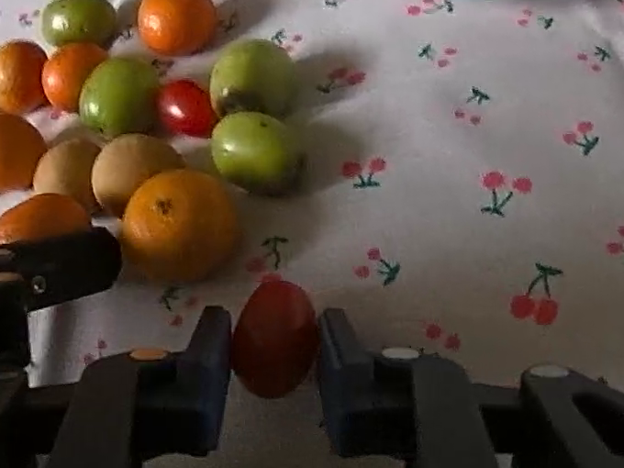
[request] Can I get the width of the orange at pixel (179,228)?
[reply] approx. 0.033 meters
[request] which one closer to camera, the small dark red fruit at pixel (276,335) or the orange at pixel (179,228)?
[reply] the small dark red fruit
